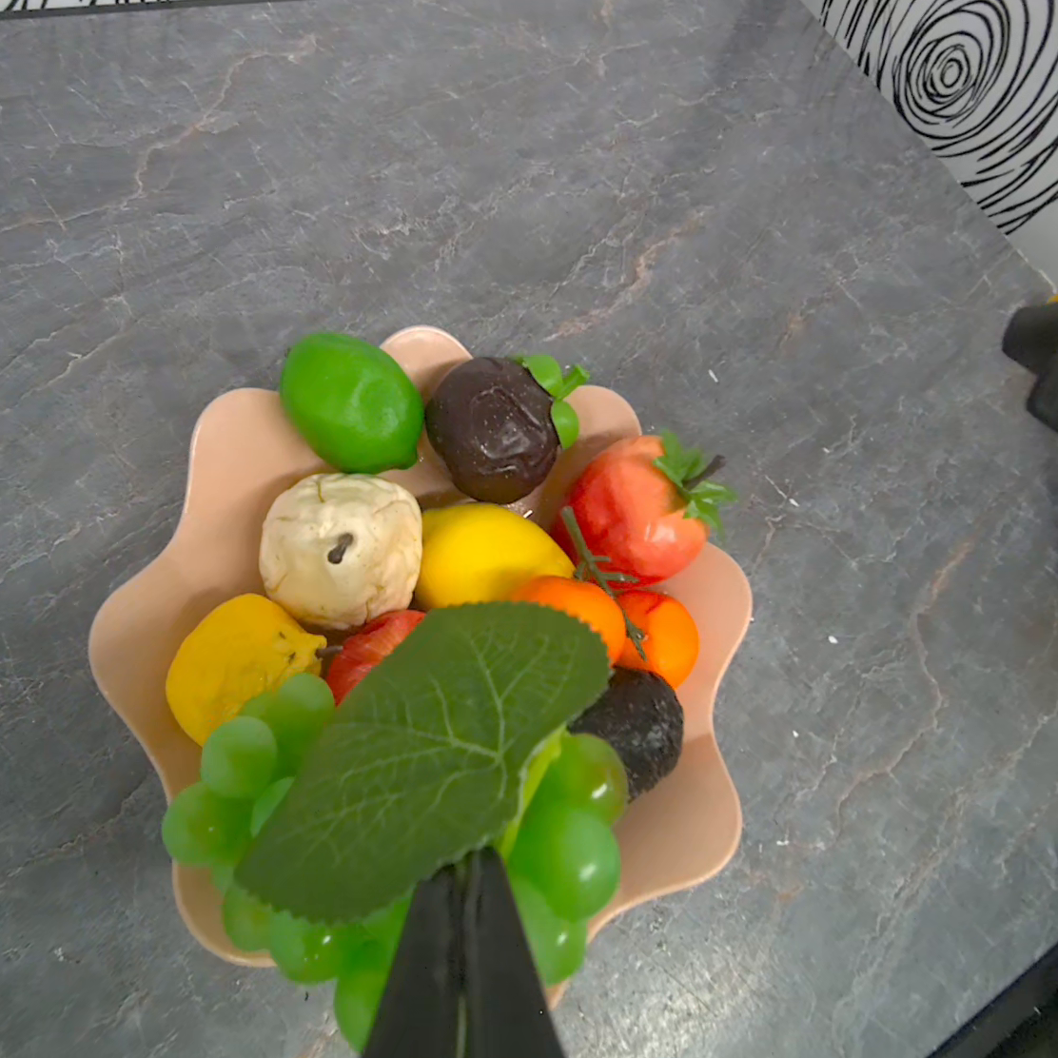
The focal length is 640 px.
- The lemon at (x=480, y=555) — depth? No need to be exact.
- 26 cm.
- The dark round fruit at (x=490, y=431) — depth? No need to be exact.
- 26 cm.
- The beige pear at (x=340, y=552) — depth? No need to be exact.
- 21 cm.
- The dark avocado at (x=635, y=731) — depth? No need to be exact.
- 23 cm.
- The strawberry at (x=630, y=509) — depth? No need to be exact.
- 26 cm.
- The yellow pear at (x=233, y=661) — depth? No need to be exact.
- 22 cm.
